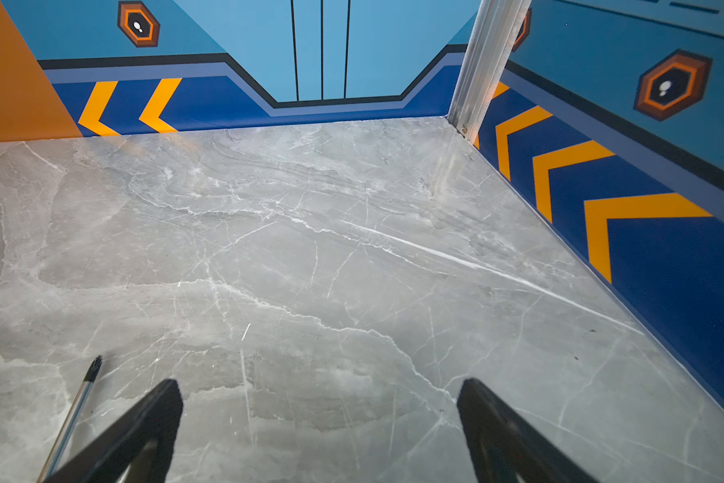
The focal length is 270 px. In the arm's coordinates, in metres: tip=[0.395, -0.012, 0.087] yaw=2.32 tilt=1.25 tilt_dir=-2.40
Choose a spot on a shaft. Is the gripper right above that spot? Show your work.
Shaft: pixel (74, 410)
Going straight down, the gripper lands at: (323, 442)
Gap right in the picture ≈ -0.143 m
Gap up in the picture ≈ 0.015 m
Picture right, in the arm's axes = (cos(yaw), sin(yaw)) = (cos(2.32), sin(2.32)) = (-0.681, 0.732)
Picture up, in the arm's axes = (-sin(yaw), cos(yaw)) = (-0.732, -0.681)
Move = gap right · picture right + gap up · picture up = -0.143 · (-0.681, 0.732) + 0.015 · (-0.732, -0.681) = (0.086, -0.115) m
New position = tip + move = (0.395, -0.012) + (0.086, -0.115) = (0.481, -0.127) m
Length of the move = √(0.086² + (-0.115)²) = 0.144 m
Lined up (within 0.02 m)? 0.144 ≥ 0.02, so no
